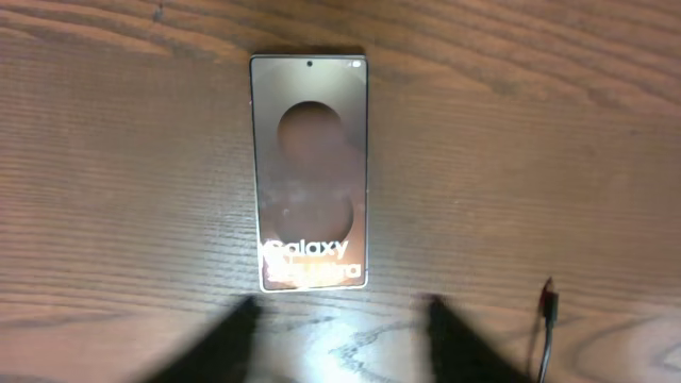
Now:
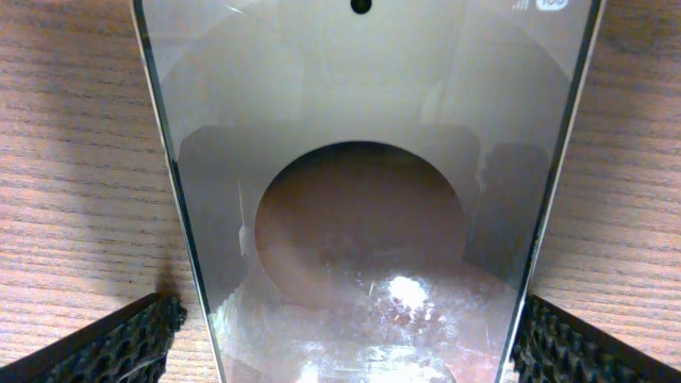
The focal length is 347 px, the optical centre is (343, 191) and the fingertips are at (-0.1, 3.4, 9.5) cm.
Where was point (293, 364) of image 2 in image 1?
[287, 192]
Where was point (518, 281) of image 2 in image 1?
[363, 153]
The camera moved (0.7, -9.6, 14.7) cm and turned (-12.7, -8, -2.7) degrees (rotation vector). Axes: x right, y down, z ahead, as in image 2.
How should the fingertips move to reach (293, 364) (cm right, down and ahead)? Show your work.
In image 1: (287, 192)
Lens distortion: small
With the camera's turn undone = (287, 192) rotated by (12.7, 8, 2.7) degrees = (337, 113)
Shift in y = 113 − 364 = -251 px
Pixels from centre = 113 − 191 = -78 px
Depth = (focal length × move down − pixels from centre × move ahead) ÷ shift = (347 × (-9.6) − (-78) × 14.7) ÷ (-251) = (-3331.2 − (-1146.6)) ÷ (-251) = -2184.6 ÷ (-251) = 8.7 cm
Right of the camera = (x − centre x) × depth ÷ focal length = (293 − 343) × 8.7 ÷ 347 = -1.3 cm
Down from the camera = (y − centre y) × depth ÷ focal length = (364 − 191) × 8.7 ÷ 347 = 4.3 cm
Offset = (right, down, depth) − fingertips = (-1.3, 4.3, 8.7) − (-0.1, 3.4, 9.5) = (-1.2, 0.9, -0.8) cm
Between the fingers? yes
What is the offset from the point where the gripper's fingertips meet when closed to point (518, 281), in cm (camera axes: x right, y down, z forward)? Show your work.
In image 1: (363, 153)
Lens distortion: small
With the camera's turn undone = (363, 153) rotated by (12.7, 8, 2.7) degrees = (419, 72)
Shift in y = 72 − 281 = -209 px
Pixels from centre = 72 − 191 = -119 px
Depth = (focal length × move down − pixels from centre × move ahead) ÷ shift = (347 × (-9.6) − (-119) × 14.7) ÷ (-209) = (-3331.2 − (-1749.3)) ÷ (-209) = -1581.9 ÷ (-209) = 7.6 cm
Right of the camera = (x − centre x) × depth ÷ focal length = (518 − 343) × 7.6 ÷ 347 = 3.8 cm
Down from the camera = (y − centre y) × depth ÷ focal length = (281 − 191) × 7.6 ÷ 347 = 2.0 cm
Offset = (right, down, depth) − fingertips = (3.8, 2.0, 7.6) − (-0.1, 3.4, 9.5) = (3.9, -1.4, -1.9) cm
Between the fingers? no
